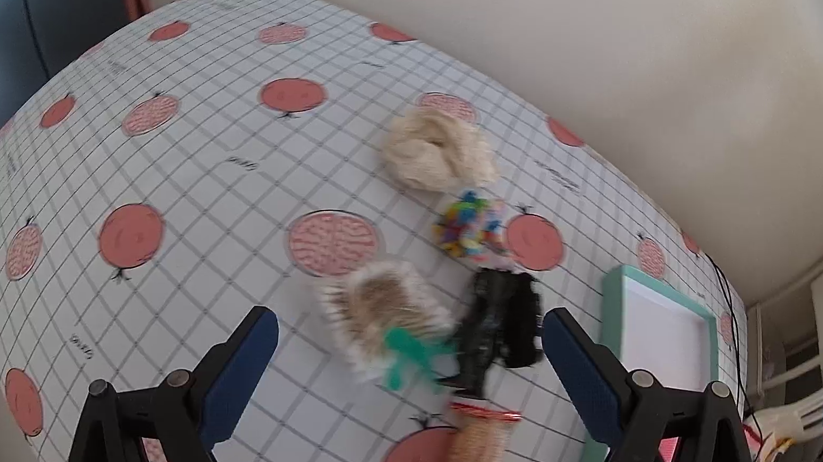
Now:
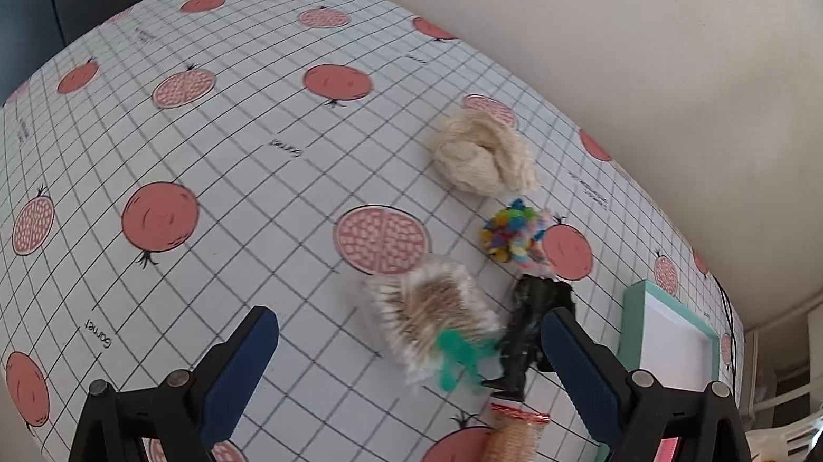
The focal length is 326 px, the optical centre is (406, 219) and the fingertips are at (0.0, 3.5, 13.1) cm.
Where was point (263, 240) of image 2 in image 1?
[221, 251]
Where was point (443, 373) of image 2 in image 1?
[392, 371]
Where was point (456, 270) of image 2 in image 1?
[400, 267]
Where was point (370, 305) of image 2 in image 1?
[317, 306]
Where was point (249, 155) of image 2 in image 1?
[209, 173]
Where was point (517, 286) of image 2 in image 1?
[475, 280]
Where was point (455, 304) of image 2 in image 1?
[401, 301]
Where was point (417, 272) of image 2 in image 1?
[360, 272]
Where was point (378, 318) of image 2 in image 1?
[325, 319]
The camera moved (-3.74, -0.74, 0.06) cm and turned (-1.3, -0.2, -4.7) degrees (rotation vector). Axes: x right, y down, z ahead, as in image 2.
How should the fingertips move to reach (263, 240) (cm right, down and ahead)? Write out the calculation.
Same point in image 1: (221, 251)
Lens distortion: too large to triangulate
Depth by eye ≈ 21.3 cm
Right of the camera ≈ -10.0 cm
Down from the camera ≈ 1.5 cm
From the fingertips = (right, down, depth) - fingertips = (-10.0, 1.5, 21.3) - (0.0, 3.5, 13.1) = (-10.0, -2.0, 8.2) cm
If I closed now, would that point be between the fingertips? no
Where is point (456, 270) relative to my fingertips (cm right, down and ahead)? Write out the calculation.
Same point in image 1: (400, 267)
Lens distortion: small
With the camera's turn undone = (400, 267) rotated by (1.3, 0.2, 4.7) degrees = (398, 259)
Shift in x = 398 - 456 = -58 px
Pixels from centre = 398 - 406 = -8 px
Depth = (focal length * move right - pixels from centre * move ahead) / shift = (326 * (-3.74) - (-8) * 0.06) / (-58) = (-1219.24 - (-0.48)) / (-58) = -1218.76 / (-58) = 21.0 cm
Right of the camera = (x - centre x) * depth / focal length = (456 - 406) * 21.0 / 326 = 3.2 cm
Down from the camera = (y - centre y) * depth / focal length = (270 - 219) * 21.0 / 326 = 3.3 cm
From the fingertips = (right, down, depth) - fingertips = (3.2, 3.3, 21.0) - (0.0, 3.5, 13.1) = (3.2, -0.2, 7.9) cm
If I closed now, would that point be between the fingertips? no
